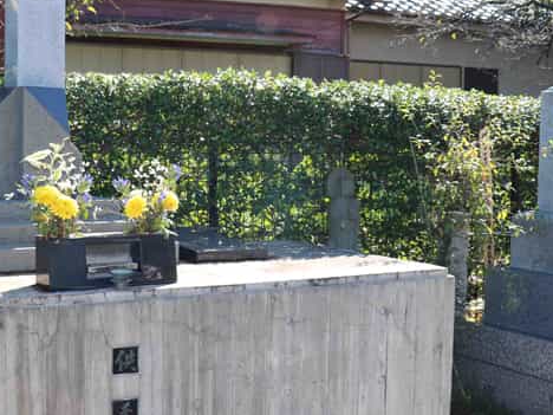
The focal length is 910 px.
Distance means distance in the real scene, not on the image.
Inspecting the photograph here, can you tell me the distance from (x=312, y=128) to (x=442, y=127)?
110 cm

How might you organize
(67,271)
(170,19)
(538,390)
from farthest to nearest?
1. (170,19)
2. (538,390)
3. (67,271)

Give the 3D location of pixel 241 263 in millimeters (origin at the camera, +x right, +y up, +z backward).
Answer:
(-202, -316, -5187)

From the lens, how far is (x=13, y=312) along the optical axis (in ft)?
12.7

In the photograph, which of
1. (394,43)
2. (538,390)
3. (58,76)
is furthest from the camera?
(394,43)

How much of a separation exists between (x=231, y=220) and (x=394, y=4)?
9.48 metres

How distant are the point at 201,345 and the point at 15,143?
5.24 feet

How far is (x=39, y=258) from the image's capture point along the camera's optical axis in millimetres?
4089

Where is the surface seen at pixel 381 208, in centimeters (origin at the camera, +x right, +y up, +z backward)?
(80, -1, -715)

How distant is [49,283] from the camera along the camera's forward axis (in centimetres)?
402

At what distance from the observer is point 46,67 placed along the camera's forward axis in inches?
197

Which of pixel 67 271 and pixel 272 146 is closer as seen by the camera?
pixel 67 271

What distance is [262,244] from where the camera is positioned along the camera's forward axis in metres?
5.85

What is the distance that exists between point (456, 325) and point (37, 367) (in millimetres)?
3703

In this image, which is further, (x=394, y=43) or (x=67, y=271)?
(x=394, y=43)

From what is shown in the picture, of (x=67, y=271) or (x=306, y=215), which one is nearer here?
(x=67, y=271)

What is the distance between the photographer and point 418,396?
201 inches

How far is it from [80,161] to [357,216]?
2562 mm

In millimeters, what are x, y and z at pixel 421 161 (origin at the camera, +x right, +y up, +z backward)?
(1102, 355, -7132)

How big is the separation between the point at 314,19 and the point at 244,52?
4.00 feet

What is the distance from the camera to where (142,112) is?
19.5ft

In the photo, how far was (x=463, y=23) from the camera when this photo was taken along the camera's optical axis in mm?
14517

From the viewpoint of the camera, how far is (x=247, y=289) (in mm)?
4475
